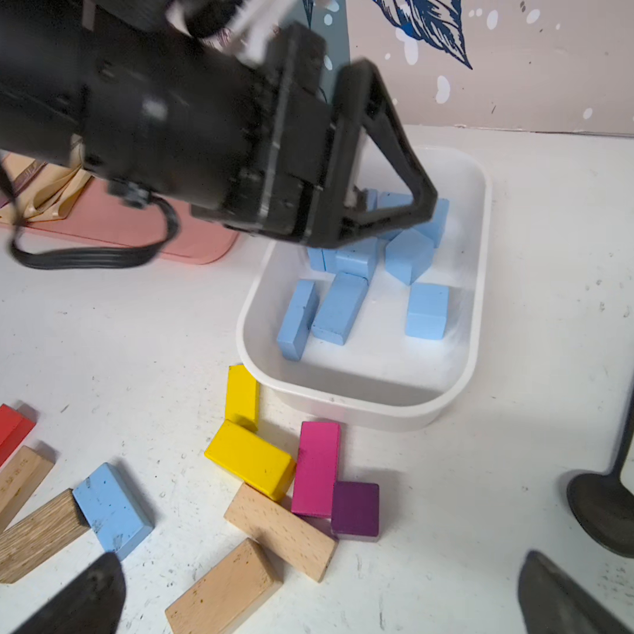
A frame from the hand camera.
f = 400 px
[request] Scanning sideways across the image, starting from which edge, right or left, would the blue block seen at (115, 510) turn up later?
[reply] right
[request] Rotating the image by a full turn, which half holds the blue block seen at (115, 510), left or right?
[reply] left
